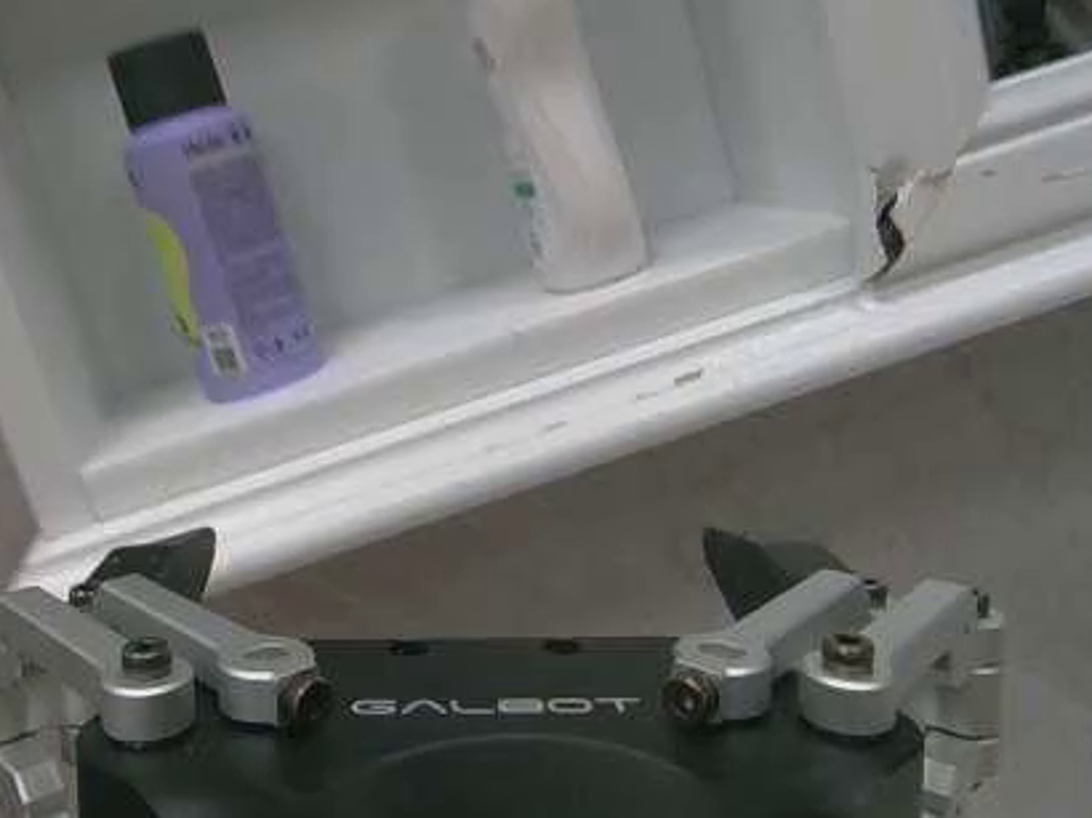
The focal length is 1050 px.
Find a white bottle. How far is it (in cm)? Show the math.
Pixel: (536, 83)
Edges: (489, 84), (586, 56)
Apparent size = √((586 − 489)² + (84 − 56)²) = 101 px
Real size ≈ 3.4 cm
Depth = focal length × real size ÷ apparent size = 1050 × 3.4 ÷ 101 = 35.3 cm
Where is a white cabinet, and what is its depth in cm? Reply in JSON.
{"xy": [352, 456], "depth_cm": 32.3}
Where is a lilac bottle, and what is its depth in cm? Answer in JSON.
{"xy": [211, 225], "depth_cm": 33.4}
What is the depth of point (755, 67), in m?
0.381
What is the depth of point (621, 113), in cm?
42.4
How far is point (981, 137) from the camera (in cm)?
32.3
